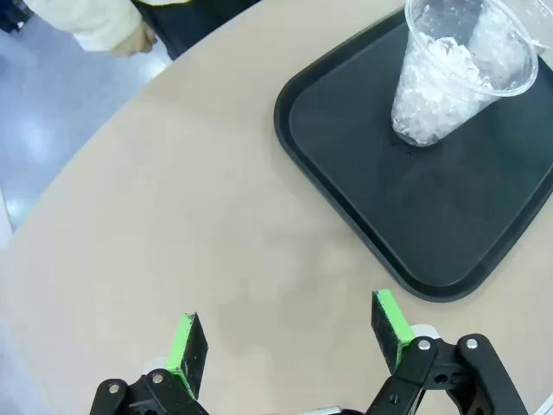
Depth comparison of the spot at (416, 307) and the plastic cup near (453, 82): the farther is the spot at (416, 307).
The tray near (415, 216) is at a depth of 28.0 centimeters.
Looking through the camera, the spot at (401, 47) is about 30.3 centimeters away.
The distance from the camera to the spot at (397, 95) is 24.2 centimeters.
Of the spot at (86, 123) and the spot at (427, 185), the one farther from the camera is the spot at (86, 123).
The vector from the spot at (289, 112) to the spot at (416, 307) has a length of 22.7 centimeters.
